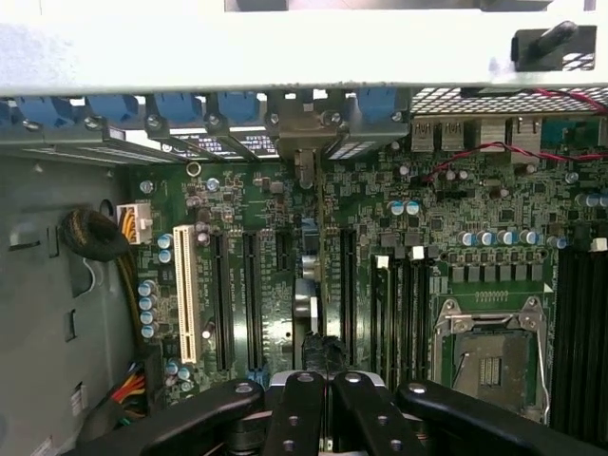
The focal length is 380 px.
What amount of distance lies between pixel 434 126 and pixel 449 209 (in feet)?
0.177

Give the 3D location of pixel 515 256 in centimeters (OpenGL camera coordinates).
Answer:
(13.8, -1.5, -24.2)

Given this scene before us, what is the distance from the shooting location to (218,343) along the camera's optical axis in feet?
0.794

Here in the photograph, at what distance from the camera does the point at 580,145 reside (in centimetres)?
23.5

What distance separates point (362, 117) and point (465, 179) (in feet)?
0.447

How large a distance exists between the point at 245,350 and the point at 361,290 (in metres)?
0.086

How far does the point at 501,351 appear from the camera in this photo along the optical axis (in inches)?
9.78

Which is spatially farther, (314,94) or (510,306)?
(510,306)

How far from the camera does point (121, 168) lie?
9.03 inches

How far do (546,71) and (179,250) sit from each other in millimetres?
198

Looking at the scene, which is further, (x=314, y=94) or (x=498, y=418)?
(x=314, y=94)

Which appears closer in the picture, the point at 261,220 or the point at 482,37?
the point at 482,37

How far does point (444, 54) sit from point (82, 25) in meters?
0.081

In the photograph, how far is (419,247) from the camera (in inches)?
8.81

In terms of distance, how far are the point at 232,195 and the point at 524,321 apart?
0.208 m

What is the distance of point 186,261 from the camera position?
0.745ft

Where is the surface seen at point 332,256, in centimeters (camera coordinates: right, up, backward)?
(1.8, -1.6, -24.0)

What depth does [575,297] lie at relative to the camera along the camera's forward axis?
24.4 cm

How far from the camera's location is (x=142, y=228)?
217mm

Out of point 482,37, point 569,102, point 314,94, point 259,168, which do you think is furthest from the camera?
point 259,168

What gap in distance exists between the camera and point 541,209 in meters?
0.241

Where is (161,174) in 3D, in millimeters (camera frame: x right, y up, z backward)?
(-89, 36, -233)

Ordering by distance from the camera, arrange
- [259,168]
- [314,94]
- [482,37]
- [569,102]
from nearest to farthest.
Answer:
[482,37] → [314,94] → [569,102] → [259,168]
